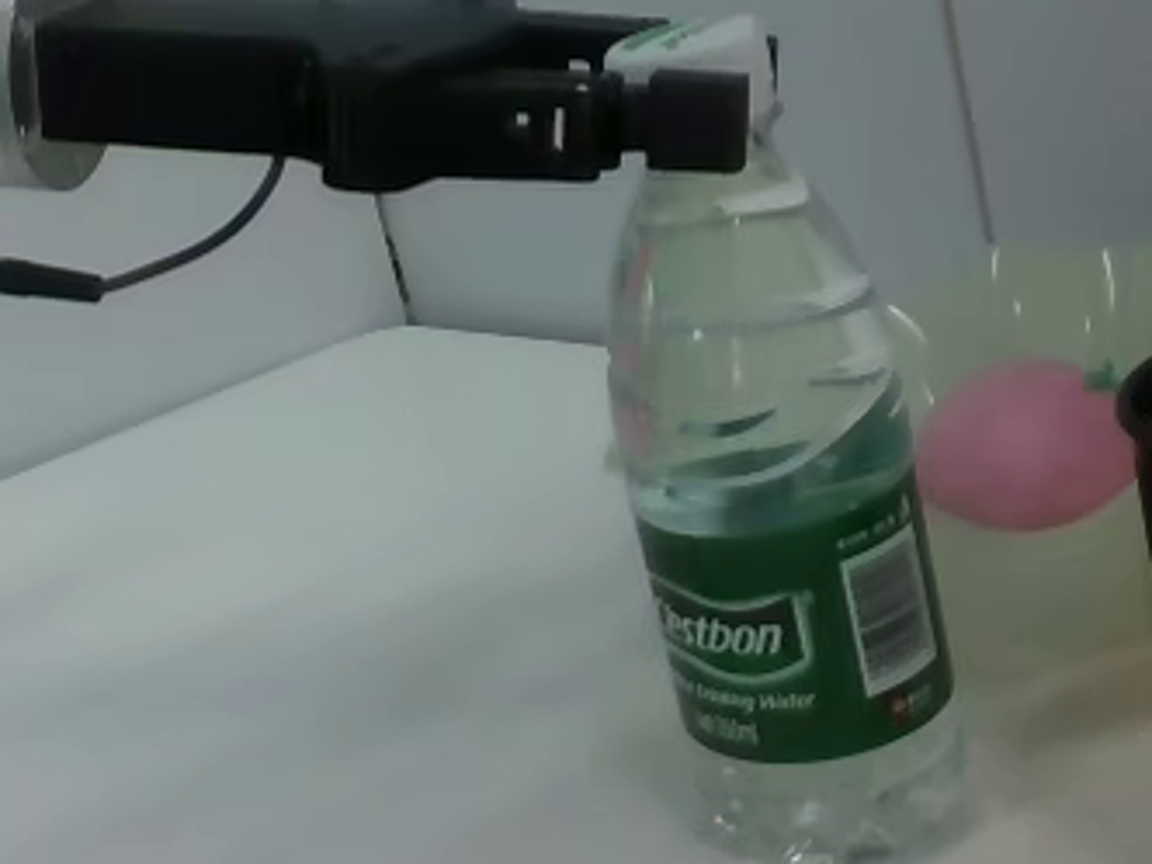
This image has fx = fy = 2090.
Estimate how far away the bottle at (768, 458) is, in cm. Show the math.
Actual size ~ 17.9 cm
Opposite edges: (678, 27), (853, 862)
Apparent size = sqrt((853 - 678)**2 + (862 - 27)**2) = 853 px
Distance = focal length * actual size / apparent size = 2090 * 17.9 / 853 = 43.9 cm
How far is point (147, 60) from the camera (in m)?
0.441
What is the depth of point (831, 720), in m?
0.435
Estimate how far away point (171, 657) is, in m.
0.684
